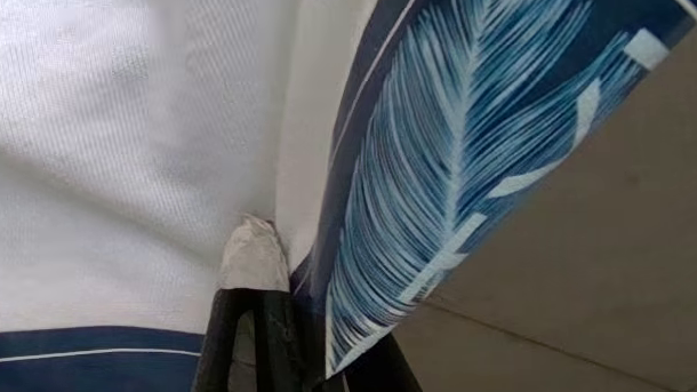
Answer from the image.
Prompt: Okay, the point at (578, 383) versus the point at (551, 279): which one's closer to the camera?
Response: point at (551, 279)

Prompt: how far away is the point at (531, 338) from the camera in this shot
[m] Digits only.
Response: 0.879

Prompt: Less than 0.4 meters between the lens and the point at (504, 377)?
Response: no

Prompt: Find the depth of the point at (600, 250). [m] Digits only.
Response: 0.767

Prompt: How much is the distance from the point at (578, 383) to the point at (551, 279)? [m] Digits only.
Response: 0.237

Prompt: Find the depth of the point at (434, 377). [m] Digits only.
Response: 0.911

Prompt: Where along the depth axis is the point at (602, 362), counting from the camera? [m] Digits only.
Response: 0.931

